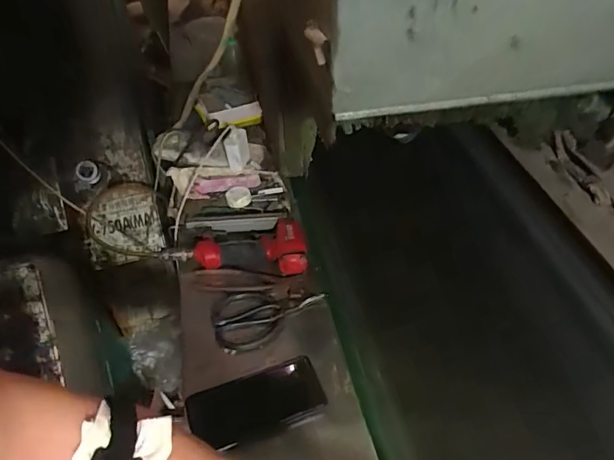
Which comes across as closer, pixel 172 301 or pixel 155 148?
pixel 155 148

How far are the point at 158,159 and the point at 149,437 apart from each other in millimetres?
964

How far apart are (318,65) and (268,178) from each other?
13.02 inches

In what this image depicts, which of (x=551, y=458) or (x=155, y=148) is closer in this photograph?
(x=551, y=458)

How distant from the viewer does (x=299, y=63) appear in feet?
2.320

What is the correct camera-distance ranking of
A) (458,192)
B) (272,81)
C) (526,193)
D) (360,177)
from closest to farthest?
1. (272,81)
2. (526,193)
3. (458,192)
4. (360,177)

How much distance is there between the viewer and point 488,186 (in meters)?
1.038

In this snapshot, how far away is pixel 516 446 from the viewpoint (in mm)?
605

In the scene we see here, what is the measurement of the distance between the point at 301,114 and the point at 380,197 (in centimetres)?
35.5

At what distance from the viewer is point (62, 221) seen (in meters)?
1.032

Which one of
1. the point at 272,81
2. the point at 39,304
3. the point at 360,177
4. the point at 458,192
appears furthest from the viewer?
the point at 360,177

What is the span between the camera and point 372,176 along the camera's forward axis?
3.872 ft

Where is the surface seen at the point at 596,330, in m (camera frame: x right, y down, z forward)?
(0.365, 0.127, 0.579)

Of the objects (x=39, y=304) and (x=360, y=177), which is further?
(x=360, y=177)

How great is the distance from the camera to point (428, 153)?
3.576ft

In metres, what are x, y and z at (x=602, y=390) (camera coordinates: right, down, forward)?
(0.370, 0.201, 0.574)

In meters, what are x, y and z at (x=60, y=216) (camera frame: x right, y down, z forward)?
(-0.556, -0.030, 1.041)

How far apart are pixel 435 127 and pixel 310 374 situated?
0.627 meters

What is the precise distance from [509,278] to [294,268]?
64.2 centimetres

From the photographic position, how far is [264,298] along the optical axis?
0.720 metres

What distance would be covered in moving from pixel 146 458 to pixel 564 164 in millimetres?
997

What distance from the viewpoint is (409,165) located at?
1.149 m

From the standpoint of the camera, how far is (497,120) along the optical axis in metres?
1.044
